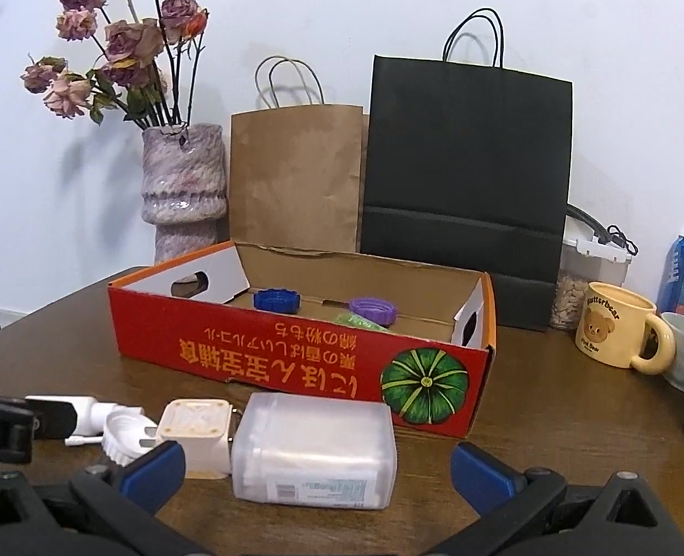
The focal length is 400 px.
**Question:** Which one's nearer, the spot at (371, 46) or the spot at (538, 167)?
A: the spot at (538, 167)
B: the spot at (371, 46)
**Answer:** A

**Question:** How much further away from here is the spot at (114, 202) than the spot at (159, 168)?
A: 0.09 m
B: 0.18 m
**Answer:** B

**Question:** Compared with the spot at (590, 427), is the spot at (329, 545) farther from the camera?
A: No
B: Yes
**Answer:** A

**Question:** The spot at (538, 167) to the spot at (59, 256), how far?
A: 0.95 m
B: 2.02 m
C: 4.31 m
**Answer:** A

